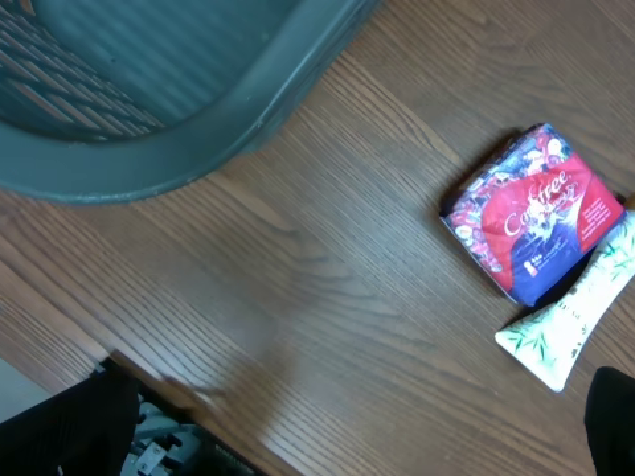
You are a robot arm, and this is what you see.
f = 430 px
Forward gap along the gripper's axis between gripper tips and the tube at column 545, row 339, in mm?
approx. 249 mm

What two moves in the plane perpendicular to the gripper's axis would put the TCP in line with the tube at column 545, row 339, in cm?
right by 17.8 cm, down by 18.9 cm

